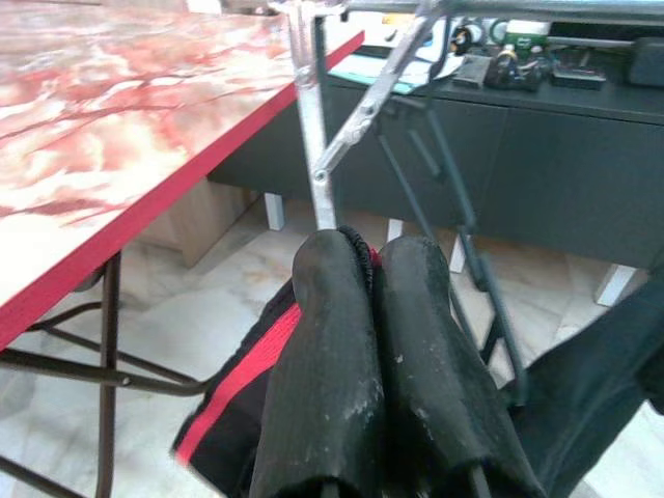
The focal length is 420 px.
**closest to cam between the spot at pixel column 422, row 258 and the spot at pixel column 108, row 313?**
spot at pixel column 422, row 258

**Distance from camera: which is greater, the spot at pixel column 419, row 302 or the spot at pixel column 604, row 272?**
spot at pixel column 604, row 272

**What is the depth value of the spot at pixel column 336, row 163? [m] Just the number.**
0.281

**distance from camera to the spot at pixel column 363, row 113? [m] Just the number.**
0.244

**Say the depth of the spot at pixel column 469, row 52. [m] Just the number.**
0.884

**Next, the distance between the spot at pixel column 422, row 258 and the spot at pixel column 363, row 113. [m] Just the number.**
0.179

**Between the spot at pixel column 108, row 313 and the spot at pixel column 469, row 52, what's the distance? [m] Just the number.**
0.845

